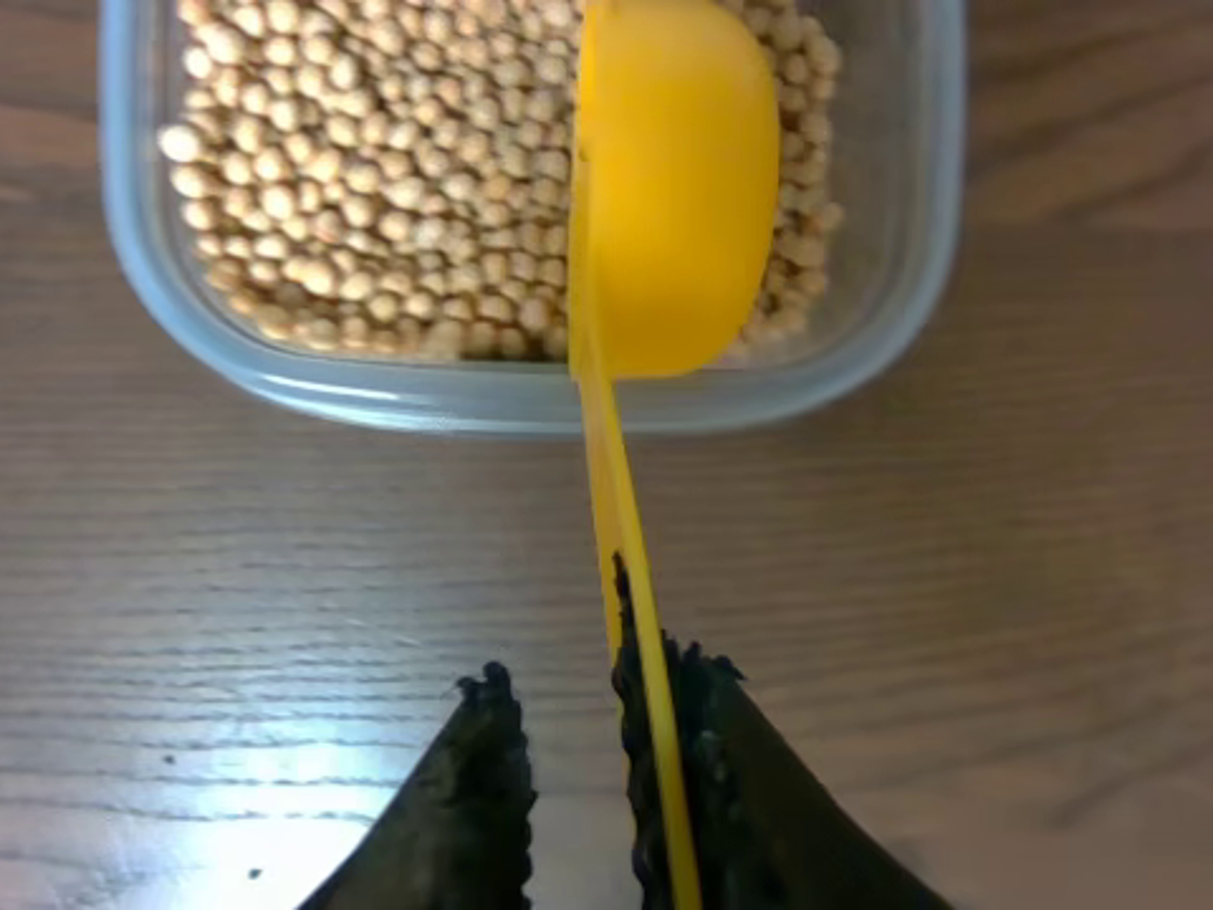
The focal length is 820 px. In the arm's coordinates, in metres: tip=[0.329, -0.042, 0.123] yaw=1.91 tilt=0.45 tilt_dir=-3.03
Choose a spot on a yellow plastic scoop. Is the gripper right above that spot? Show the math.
Yellow plastic scoop: pixel (673, 168)
Spot straight below the gripper: (522, 581)
Error right in the image ≈ 0.021 m
Error up in the image ≈ 0.085 m
Image right, in the arm's axes = (cos(yaw), sin(yaw)) = (cos(1.91), sin(1.91)) = (-0.333, 0.943)
Image up, in the arm's axes = (-sin(yaw), cos(yaw)) = (-0.943, -0.333)
Move = error right * image right + error up * image up = 0.021 * (-0.333, 0.943) + 0.085 * (-0.943, -0.333) = (-0.087, -0.009) m
New position = tip + move = (0.329, -0.042) + (-0.087, -0.009) = (0.242, -0.051) m
Length of the move = sqrt((-0.087)^2 + (-0.009)^2) = 0.087 m
Lined up (within 0.02 m)? 0.087 >= 0.02, so no
